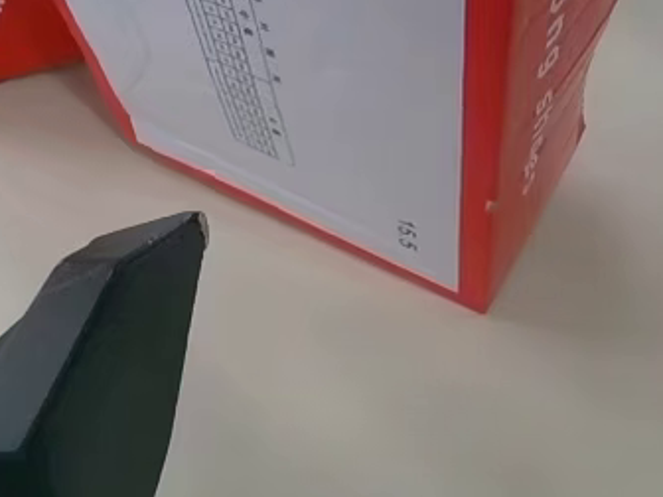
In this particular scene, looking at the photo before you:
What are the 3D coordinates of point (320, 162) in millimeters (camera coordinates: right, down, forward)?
(-3, -23, 210)

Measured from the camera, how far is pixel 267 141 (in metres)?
0.218

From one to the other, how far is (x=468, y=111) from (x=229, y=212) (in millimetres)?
127

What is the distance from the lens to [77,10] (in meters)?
0.222

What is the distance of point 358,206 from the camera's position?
0.711ft

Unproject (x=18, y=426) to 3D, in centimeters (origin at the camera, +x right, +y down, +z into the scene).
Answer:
(-2.5, 1.4, 6.5)

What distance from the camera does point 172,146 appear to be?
0.260 meters

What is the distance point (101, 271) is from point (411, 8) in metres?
0.089

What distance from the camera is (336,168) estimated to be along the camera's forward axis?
208 mm

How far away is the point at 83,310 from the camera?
0.244ft

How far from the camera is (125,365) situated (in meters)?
0.079

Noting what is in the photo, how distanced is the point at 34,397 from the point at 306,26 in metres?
0.120

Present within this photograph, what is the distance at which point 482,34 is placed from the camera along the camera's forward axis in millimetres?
140

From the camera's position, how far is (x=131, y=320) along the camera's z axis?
0.265 ft

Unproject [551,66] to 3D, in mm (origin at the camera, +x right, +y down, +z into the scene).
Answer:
(50, -41, 169)

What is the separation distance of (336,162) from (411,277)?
2.16 inches

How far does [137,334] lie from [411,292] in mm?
167
